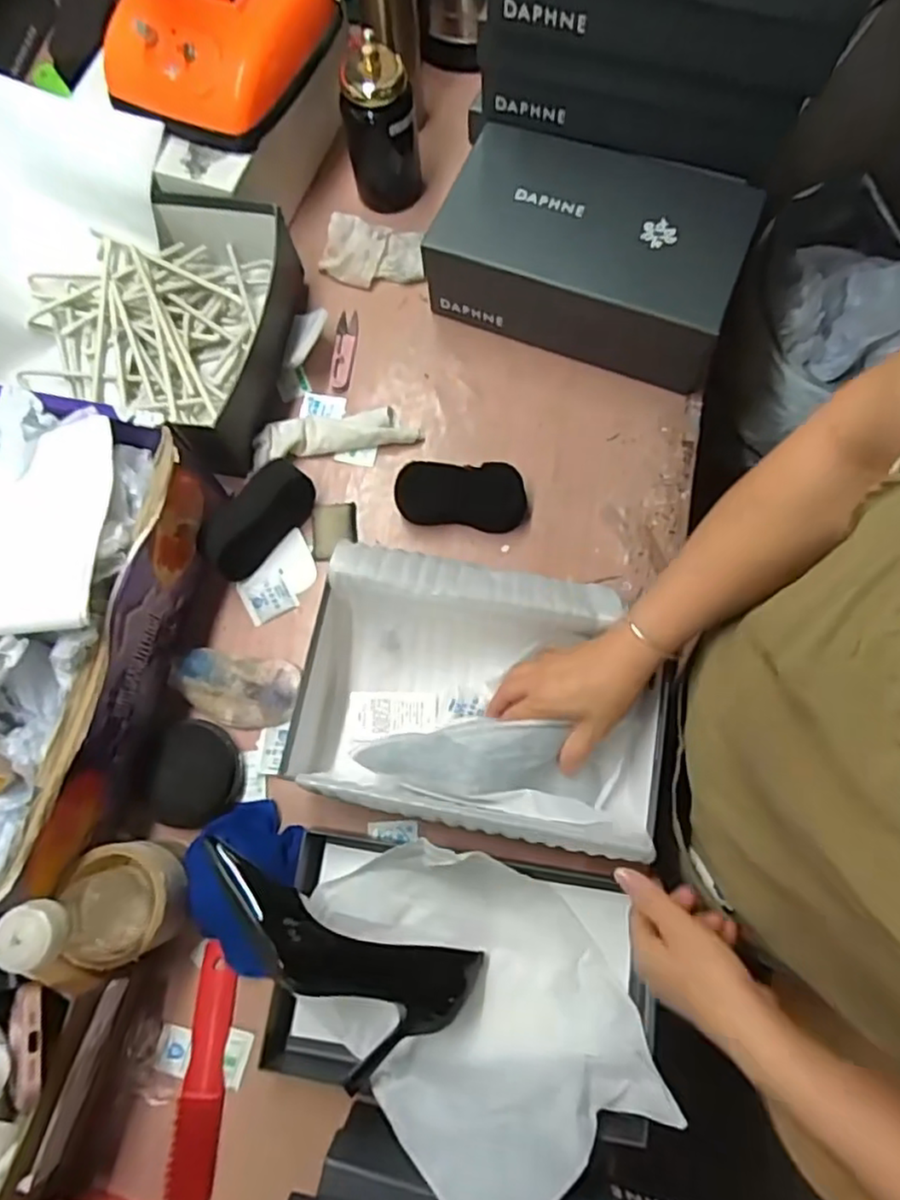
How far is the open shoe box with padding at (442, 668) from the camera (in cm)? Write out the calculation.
Edge pixels: (305, 663), (658, 733)
Actual span across the view: about 31.1 cm
Apparent span = sqrt((658 - 305)^2 + (733 - 663)^2) = 360 px
Focal length: about 650 px
Depth = focal length * actual span / apparent span = 650 * 31.1 / 360 = 56.2 cm
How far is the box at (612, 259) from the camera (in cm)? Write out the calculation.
Edge pixels: (444, 200), (731, 294)
Actual span across the view: about 31.9 cm
Apparent span = sqrt((731 - 444)^2 + (294 - 200)^2) = 302 px
Depth = focal length * actual span / apparent span = 650 * 31.9 / 302 = 68.7 cm
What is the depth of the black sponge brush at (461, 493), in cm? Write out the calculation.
Edge pixels: (394, 496), (528, 499)
Actual span across the view: about 13.5 cm
Apparent span = sqrt((528 - 394)^2 + (499 - 496)^2) = 134 px
Depth = focal length * actual span / apparent span = 650 * 13.5 / 134 = 65.5 cm
